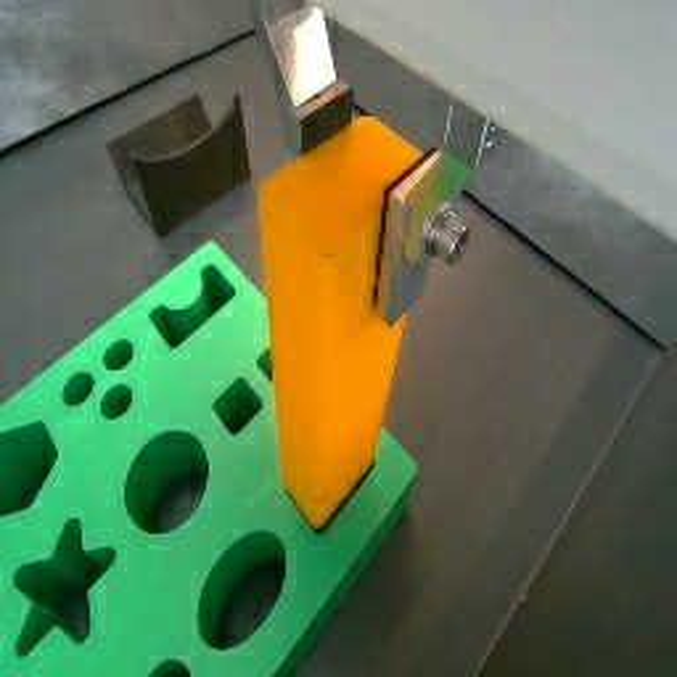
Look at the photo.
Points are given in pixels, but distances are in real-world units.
d(point (284, 630), point (554, 442)): 0.233 m.
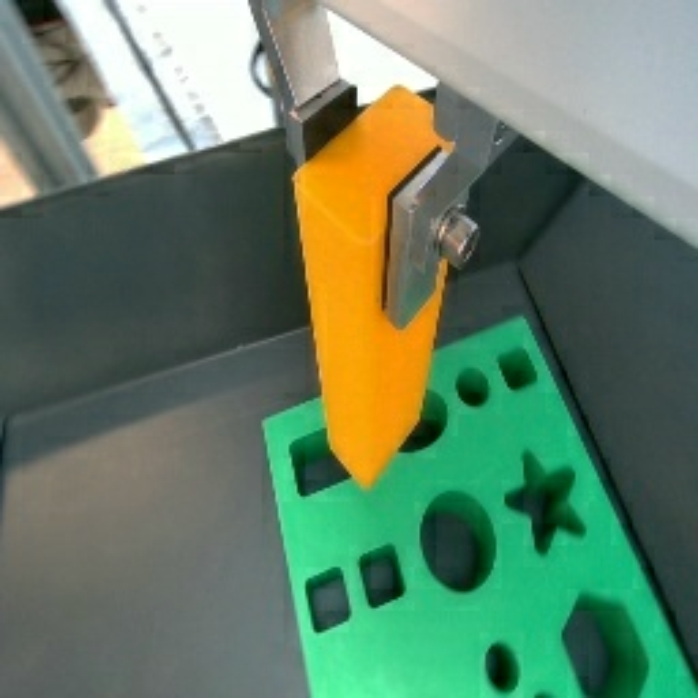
d(point (500, 66), point (271, 295)): 0.335 m.
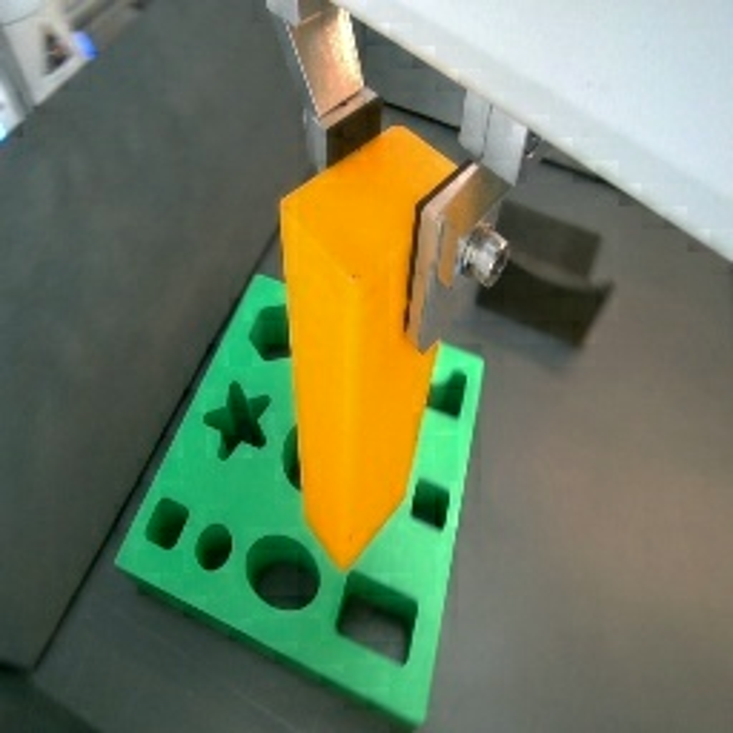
d(point (47, 247), point (147, 259)): 0.082 m.
